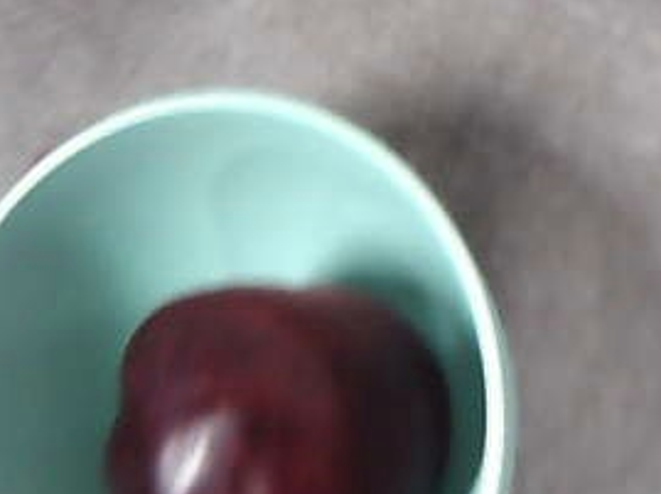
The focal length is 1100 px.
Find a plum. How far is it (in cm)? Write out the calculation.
Location: (281, 438)
Opposite edges: (109, 442), (448, 442)
Apparent size = 448 - 109 = 339 px
Physical size ≈ 6.5 cm
Depth = focal length × physical size / apparent size = 1100 × 6.5 / 339 = 21.1 cm
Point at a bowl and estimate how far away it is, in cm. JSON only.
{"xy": [35, 286], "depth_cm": 23.1}
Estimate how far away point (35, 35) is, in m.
0.29
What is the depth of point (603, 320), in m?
0.23
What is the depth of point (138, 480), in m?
0.19
